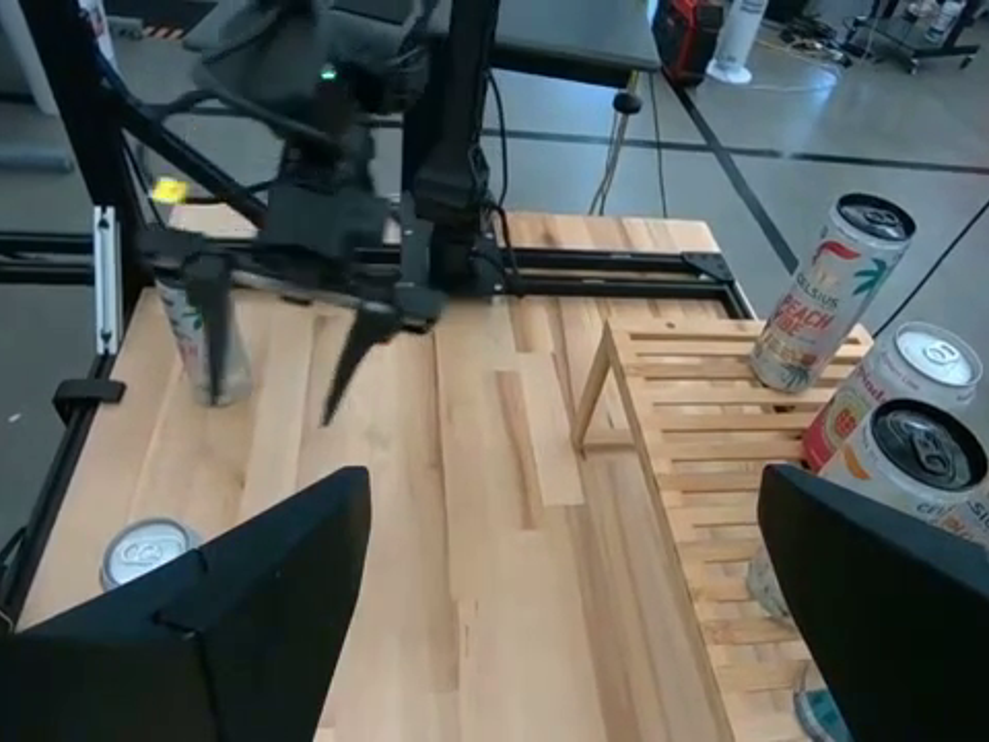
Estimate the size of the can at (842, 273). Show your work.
Real span ~ 16.0 cm
Endpoints: (777, 388), (885, 201)
Span in pixels = sqrt((885 - 777)**2 + (388 - 201)**2) = 216 px
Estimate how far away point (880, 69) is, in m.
4.06
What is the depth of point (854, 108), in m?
3.59
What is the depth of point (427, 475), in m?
0.65
